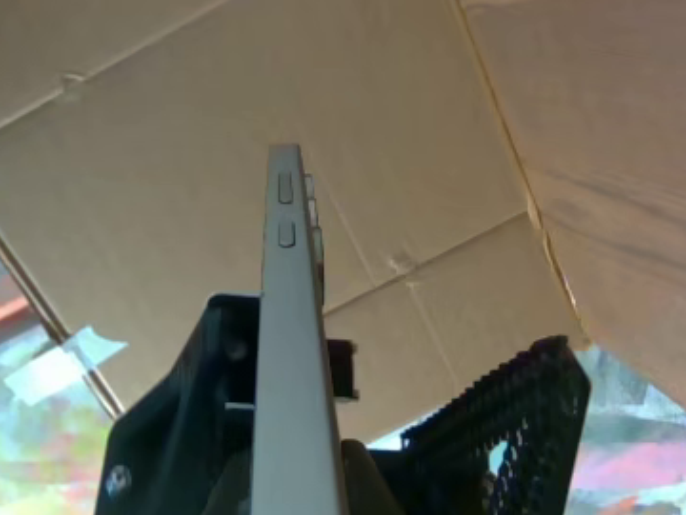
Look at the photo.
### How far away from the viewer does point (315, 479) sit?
7.3 cm

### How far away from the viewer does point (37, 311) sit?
71.5 cm

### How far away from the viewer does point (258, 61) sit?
68.0 cm

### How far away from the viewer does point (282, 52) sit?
68.2 cm

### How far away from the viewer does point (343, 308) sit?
79.4 cm

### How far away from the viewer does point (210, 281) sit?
74.1 cm

